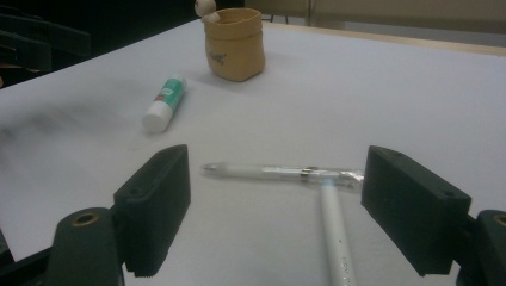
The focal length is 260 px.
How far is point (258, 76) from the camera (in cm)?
36.2
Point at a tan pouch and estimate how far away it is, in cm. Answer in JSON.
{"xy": [234, 44], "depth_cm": 32.7}
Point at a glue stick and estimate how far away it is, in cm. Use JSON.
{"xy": [156, 117], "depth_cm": 26.7}
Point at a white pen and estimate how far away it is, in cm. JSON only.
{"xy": [346, 176], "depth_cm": 20.4}
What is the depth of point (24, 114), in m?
0.342
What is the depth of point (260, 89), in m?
0.333
